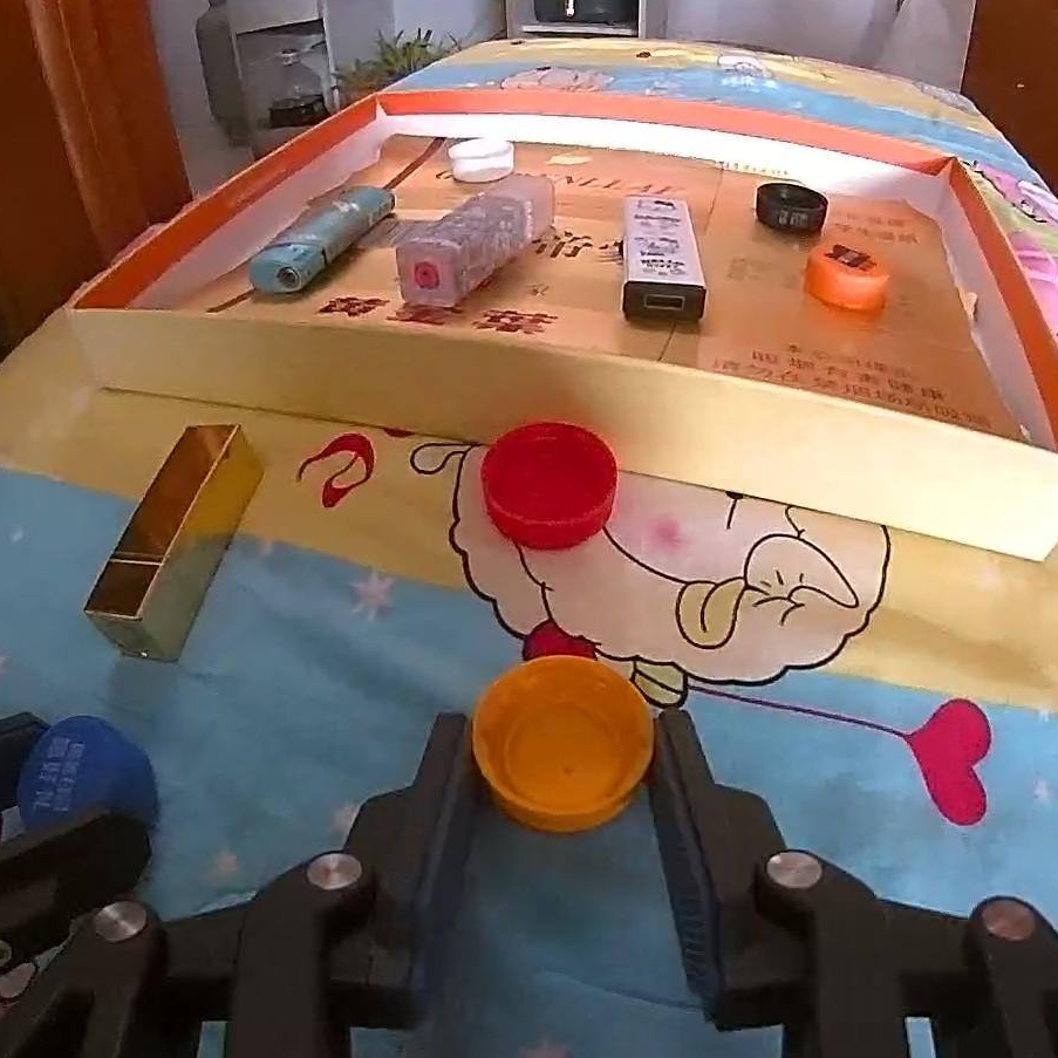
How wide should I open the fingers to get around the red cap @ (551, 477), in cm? 3.0 centimetres
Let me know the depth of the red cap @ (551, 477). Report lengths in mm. 164 millimetres
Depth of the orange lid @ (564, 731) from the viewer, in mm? 121 millimetres
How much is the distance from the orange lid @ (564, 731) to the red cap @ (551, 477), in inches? 2.5 inches
